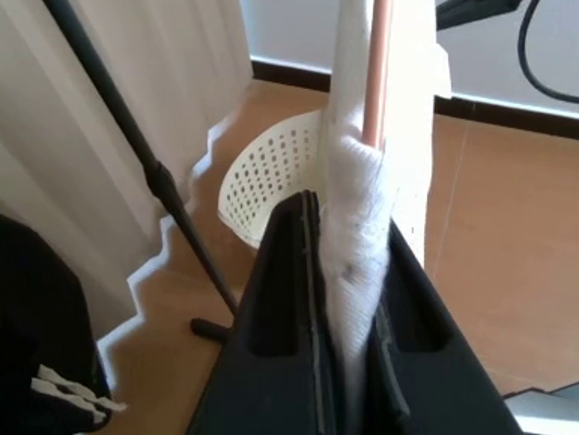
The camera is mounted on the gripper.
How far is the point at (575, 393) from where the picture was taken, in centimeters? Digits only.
98.0

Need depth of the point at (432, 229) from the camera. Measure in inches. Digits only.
57.8

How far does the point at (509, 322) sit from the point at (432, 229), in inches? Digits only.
13.4

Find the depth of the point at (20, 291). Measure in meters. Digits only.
0.528

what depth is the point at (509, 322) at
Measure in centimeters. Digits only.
129.6

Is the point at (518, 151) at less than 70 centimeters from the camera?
No.

